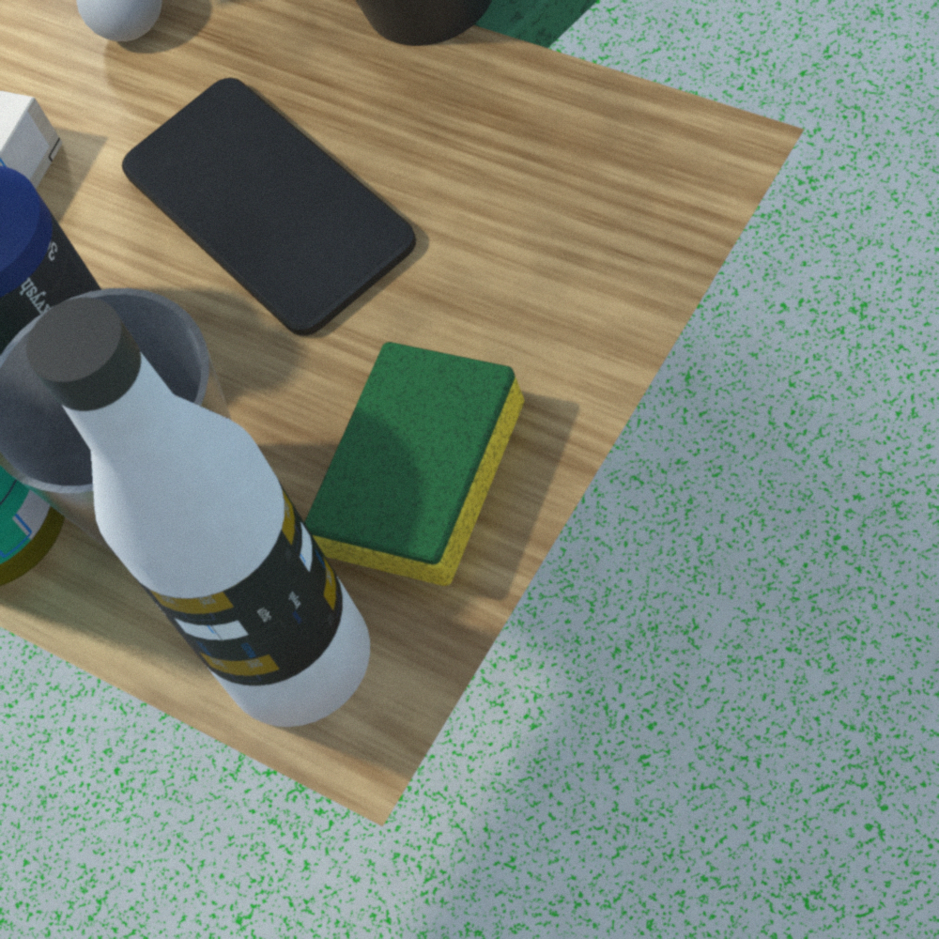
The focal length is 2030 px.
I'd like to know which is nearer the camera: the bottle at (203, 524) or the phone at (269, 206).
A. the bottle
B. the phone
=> A. the bottle
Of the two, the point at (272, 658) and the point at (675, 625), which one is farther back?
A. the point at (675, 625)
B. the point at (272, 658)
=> A. the point at (675, 625)
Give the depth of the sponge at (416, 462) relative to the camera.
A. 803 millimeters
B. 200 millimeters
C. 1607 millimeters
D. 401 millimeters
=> A. 803 millimeters
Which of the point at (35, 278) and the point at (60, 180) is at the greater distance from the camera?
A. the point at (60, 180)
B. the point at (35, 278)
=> A. the point at (60, 180)
